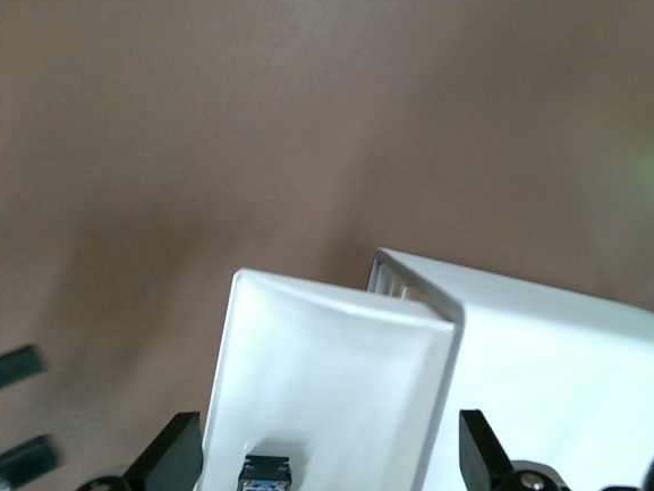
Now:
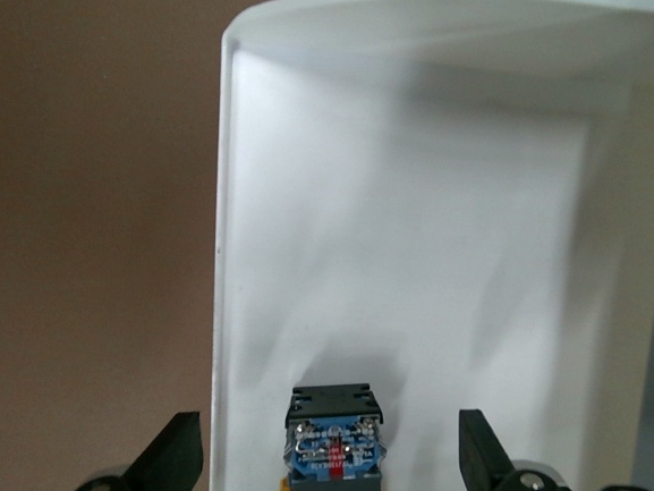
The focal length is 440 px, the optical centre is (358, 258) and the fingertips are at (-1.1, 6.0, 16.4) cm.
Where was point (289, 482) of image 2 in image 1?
out of view
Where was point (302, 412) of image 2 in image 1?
[248, 474]
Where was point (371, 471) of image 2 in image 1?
out of view
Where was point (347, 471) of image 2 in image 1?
out of view
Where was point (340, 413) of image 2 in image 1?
[268, 478]
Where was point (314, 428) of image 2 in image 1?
[253, 484]
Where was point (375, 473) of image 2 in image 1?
out of view
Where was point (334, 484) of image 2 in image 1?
out of view
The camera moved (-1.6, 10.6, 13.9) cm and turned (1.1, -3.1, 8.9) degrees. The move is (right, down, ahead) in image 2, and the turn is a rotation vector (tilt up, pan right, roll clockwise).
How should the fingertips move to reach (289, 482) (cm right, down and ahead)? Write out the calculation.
Same point in image 1: out of view, so can't triangulate
Depth: about 15.4 cm
Right of the camera = (x - centre x) * depth / focal length = (289 - 358) * 15.4 / 440 = -2.4 cm
Down from the camera = (y - centre y) * depth / focal length = (482 - 258) * 15.4 / 440 = 7.8 cm
From the fingertips = (right, down, depth) - fingertips = (-2.4, 7.8, 15.4) - (-1.1, 6.0, 16.4) = (-1.3, 1.8, -1.0) cm
Between the fingers? no
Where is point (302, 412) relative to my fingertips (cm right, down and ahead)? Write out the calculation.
Same point in image 1: (248, 474)
Lens distortion: small
Without the rotation = (248, 474) rotated by (-1.1, 3.1, -8.9) degrees = (307, 495)
Parallax in y = 495 - 412 = 83 px
Pixels from centre = 495 - 258 = 237 px
Depth = (focal length * move down - pixels from centre * move ahead) / parallax = (440 * 10.6 - 237 * 13.9) / 83 = (4664 - 3294.3) / 83 = 1369.7 / 83 = 16.5 cm
Right of the camera = (x - centre x) * depth / focal length = (302 - 358) * 16.5 / 440 = -2.1 cm
Down from the camera = (y - centre y) * depth / focal length = (412 - 258) * 16.5 / 440 = 5.8 cm
From the fingertips = (right, down, depth) - fingertips = (-2.1, 5.8, 16.5) - (-1.1, 6.0, 16.4) = (-1.0, -0.2, 0.1) cm
Between the fingers? yes
